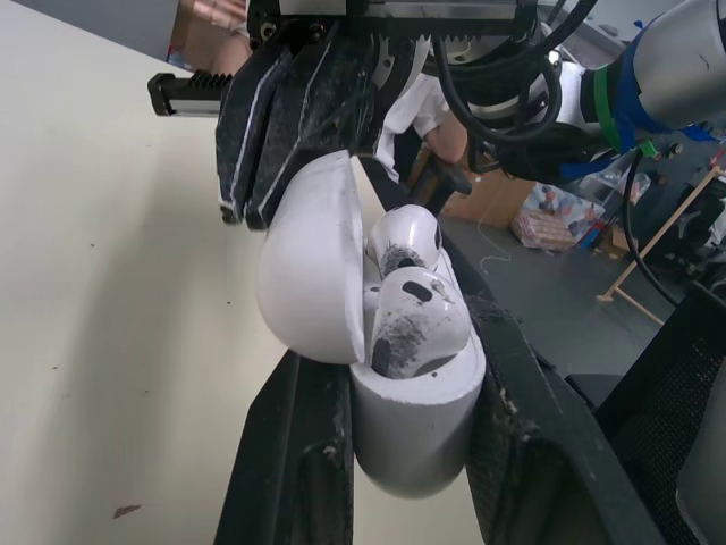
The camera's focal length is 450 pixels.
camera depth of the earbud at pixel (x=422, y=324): 6.3 centimetres.
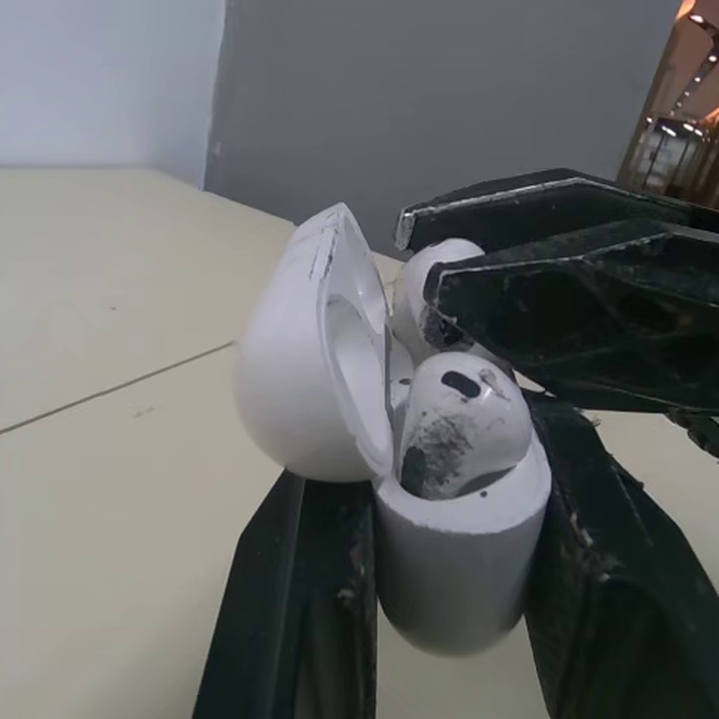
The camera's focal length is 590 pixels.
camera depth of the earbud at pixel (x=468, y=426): 6.4 centimetres.
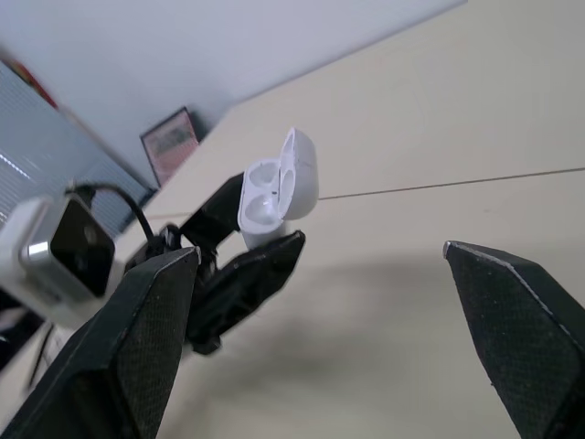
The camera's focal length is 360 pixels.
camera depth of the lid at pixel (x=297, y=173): 15.2 centimetres.
